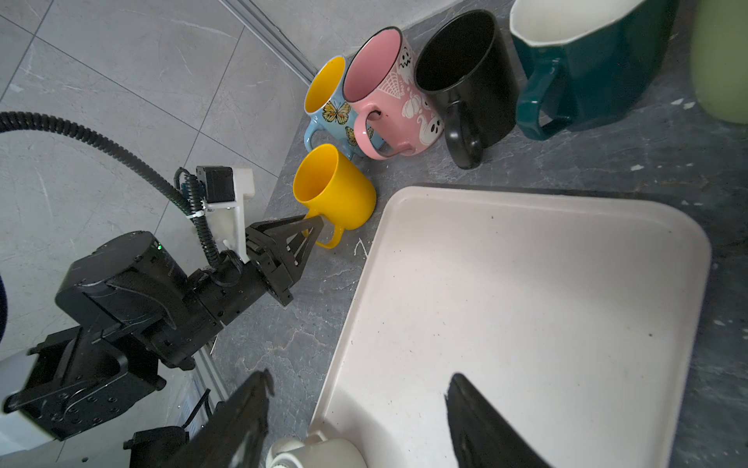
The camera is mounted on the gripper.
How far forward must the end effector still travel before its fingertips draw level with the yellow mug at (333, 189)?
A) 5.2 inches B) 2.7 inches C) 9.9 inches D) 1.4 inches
C
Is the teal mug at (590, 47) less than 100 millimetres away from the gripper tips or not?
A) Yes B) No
B
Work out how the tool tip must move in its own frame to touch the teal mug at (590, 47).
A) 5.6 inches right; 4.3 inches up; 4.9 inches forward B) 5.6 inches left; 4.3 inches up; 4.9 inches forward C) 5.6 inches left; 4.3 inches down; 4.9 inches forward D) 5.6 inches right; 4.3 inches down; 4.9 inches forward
A
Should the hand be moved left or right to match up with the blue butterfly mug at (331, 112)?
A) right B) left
B
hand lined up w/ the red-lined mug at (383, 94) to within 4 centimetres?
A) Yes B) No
B
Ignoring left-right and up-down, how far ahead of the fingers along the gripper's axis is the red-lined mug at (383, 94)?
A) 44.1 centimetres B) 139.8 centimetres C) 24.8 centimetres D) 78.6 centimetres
C
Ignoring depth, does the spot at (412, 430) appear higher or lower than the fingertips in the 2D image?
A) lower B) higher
A
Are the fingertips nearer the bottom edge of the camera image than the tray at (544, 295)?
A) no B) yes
B
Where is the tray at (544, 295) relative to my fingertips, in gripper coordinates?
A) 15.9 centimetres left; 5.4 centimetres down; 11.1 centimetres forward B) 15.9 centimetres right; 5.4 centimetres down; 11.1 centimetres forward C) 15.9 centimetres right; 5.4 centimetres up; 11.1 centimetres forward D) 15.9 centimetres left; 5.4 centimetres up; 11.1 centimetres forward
B
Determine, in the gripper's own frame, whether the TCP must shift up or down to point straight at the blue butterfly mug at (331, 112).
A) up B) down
A
